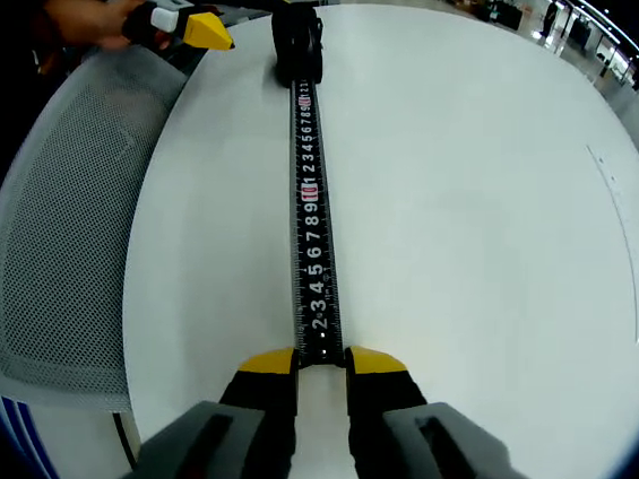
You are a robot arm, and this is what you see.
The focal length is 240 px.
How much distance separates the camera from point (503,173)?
15.5 centimetres
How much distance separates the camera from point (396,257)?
14.4 centimetres
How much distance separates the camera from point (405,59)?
22.1 centimetres
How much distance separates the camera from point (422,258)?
14.2 centimetres
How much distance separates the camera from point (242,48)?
27.9 centimetres
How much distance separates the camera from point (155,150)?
21.2 centimetres
